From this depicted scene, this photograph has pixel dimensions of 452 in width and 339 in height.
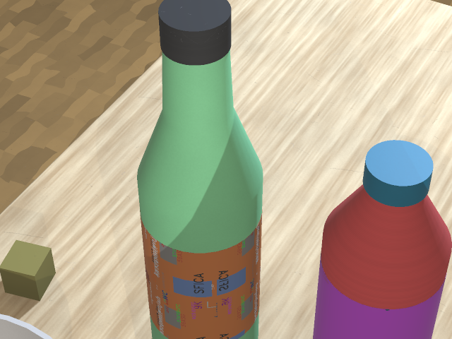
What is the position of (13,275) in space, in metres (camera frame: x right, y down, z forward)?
(-0.125, 0.063, 0.573)

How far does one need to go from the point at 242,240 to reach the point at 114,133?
25.3 centimetres

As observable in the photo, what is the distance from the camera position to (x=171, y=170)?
1.428 feet

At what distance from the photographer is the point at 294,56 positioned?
29.82 inches

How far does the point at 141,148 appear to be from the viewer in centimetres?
68.1

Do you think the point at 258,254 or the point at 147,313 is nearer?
the point at 258,254

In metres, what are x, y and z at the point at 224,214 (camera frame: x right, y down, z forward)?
(0.000, 0.020, 0.443)

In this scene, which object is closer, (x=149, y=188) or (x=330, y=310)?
(x=149, y=188)

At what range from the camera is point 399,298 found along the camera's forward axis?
1.478ft

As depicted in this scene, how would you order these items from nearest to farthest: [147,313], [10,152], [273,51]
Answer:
[147,313], [273,51], [10,152]

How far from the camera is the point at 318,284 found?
19.25 inches

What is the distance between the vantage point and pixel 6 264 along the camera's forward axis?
1.883ft

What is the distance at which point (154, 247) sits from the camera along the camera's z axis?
0.470 meters

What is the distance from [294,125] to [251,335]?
0.214 m

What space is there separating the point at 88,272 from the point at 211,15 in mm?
252

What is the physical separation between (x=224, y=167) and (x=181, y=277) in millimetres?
68

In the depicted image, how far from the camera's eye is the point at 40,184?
0.655 m
